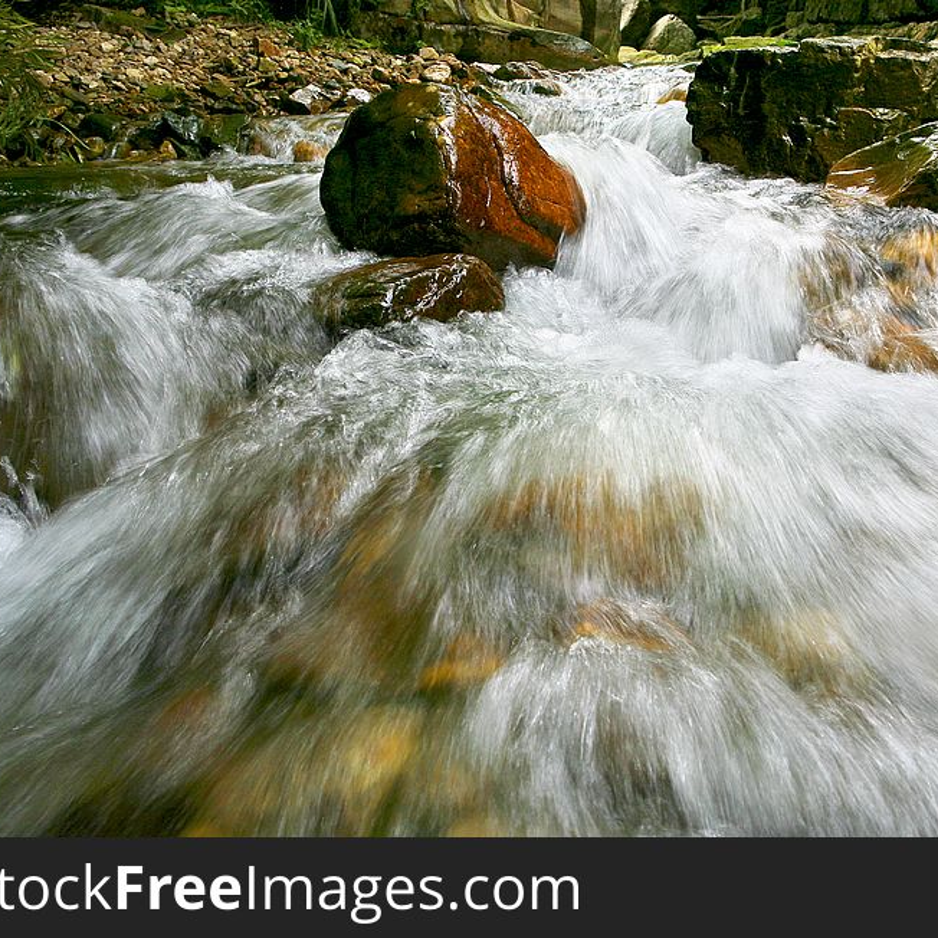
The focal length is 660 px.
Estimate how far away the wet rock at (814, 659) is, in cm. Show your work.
Edge pixels: (761, 614), (849, 696)
Actual span ~ 34.8 cm
Span in the image = sqrt((849 - 761)**2 + (696 - 614)**2) = 120 px
Distance = focal length * actual span / span in the image = 660 * 34.8 / 120 = 191.4 cm
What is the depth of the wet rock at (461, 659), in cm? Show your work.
Edge pixels: (420, 690), (484, 639)
Actual span ~ 22.8 cm
Span in the image = sqrt((484 - 420)**2 + (690 - 639)**2) = 82 px
Distance = focal length * actual span / span in the image = 660 * 22.8 / 82 = 183.5 cm
